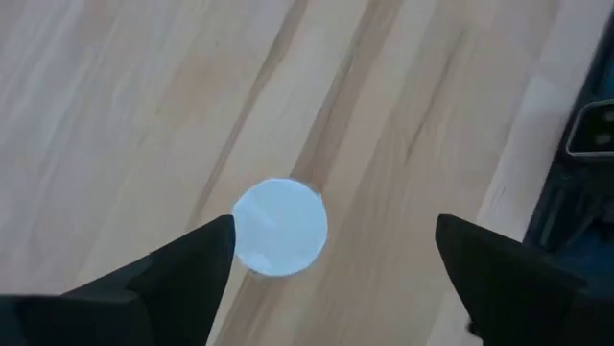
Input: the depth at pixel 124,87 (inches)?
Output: 7.6 inches.
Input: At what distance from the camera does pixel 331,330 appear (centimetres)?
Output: Depth: 21.4 centimetres.
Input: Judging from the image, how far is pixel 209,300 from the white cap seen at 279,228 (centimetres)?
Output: About 5.9 centimetres, straight-line.
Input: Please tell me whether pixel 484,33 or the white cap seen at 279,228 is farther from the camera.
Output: Pixel 484,33 is further away.
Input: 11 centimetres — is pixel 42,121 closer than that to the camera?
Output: No.
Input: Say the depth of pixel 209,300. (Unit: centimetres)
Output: Depth: 8.6 centimetres.
